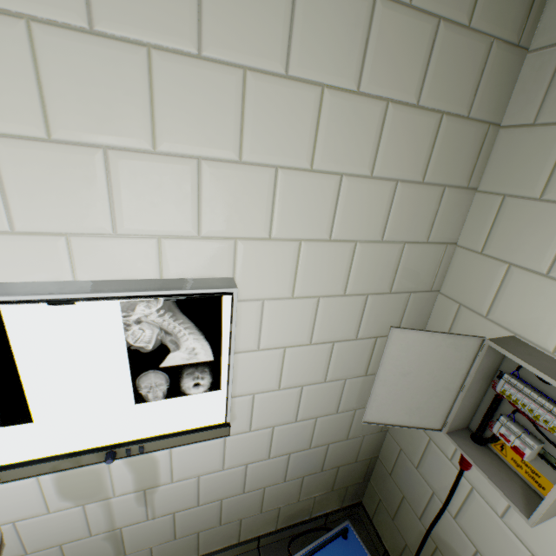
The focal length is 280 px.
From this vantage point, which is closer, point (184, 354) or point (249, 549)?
point (184, 354)

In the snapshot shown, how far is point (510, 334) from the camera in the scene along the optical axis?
112cm

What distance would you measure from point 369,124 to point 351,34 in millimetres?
258

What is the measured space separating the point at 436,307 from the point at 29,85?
1.73m

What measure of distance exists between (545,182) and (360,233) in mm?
656

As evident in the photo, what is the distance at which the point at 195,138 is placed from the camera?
0.82 m

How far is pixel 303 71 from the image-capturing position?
839 mm

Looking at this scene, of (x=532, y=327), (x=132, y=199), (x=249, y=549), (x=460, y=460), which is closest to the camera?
(x=132, y=199)

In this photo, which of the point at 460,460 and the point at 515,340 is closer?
the point at 515,340

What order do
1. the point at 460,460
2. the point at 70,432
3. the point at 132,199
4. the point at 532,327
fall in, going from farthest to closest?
the point at 460,460 → the point at 532,327 → the point at 70,432 → the point at 132,199

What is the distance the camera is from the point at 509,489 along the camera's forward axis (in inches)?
40.5

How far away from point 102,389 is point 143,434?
0.27 m

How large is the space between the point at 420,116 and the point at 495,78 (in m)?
0.34

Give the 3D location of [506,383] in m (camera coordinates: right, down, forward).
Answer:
(0.87, 0.40, 1.05)

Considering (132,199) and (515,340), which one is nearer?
(132,199)

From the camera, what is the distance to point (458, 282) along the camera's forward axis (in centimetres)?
132

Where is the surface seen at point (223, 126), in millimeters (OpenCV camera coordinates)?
(-162, -453, 831)

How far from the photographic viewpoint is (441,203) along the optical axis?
1204 mm

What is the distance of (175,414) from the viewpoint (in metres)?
1.08

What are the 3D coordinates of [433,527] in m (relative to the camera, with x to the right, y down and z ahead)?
(0.83, 1.33, 1.49)

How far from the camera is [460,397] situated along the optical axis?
3.80ft

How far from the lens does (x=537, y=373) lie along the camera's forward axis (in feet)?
2.97

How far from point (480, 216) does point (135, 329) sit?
4.75 feet
